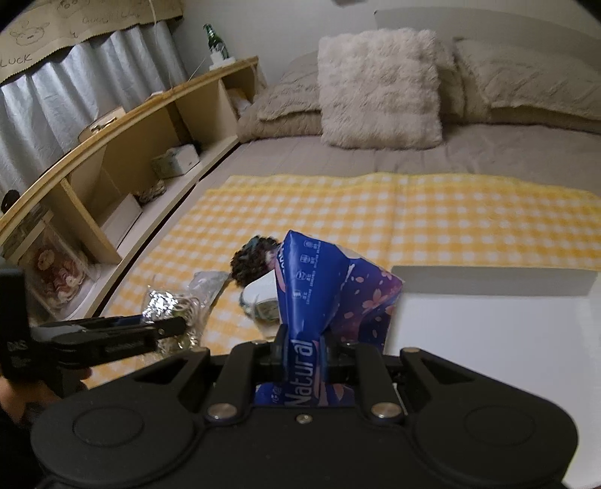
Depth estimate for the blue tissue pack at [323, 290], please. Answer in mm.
Somewhere near 135mm.
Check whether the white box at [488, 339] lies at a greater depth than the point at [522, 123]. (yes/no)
no
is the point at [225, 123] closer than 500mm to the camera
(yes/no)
no
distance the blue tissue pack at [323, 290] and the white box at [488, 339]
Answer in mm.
approx 268mm
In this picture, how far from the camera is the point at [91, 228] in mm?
Maybe 481mm.
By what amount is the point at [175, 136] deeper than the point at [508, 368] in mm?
Looks like 747mm.
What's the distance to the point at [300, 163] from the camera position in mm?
751mm from the camera.
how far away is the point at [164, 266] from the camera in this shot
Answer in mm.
The point at [164, 266] sits about 536mm away.
